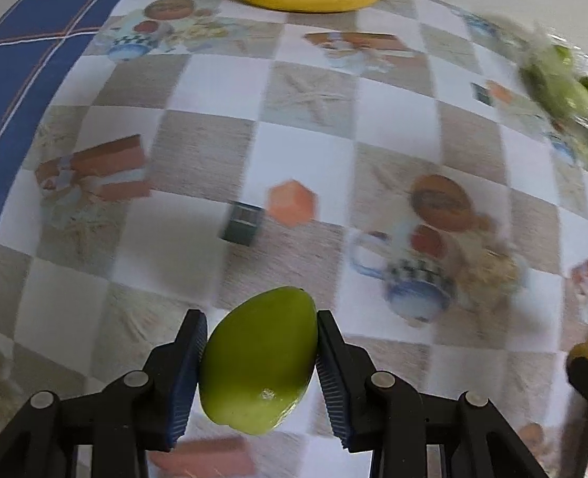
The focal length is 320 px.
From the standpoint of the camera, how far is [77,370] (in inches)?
5.95

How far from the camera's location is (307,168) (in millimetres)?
200

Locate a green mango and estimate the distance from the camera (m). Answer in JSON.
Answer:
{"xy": [257, 362], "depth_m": 0.091}

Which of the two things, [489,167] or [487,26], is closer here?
[489,167]

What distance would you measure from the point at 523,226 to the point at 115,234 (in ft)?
0.959

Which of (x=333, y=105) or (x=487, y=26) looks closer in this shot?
(x=333, y=105)

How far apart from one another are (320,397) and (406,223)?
0.117 m

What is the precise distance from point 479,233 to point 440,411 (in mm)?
165

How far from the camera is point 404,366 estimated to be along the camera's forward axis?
6.84 inches

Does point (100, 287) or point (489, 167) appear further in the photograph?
point (489, 167)

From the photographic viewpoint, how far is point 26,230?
170mm

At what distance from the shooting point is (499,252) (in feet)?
0.655

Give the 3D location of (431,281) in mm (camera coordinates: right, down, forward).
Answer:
(86, 26, 189)

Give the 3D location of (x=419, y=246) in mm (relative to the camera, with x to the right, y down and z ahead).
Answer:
(80, 5, 194)

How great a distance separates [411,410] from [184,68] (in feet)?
0.837

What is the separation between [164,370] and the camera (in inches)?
3.17

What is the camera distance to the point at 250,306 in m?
0.102

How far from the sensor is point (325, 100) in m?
0.216
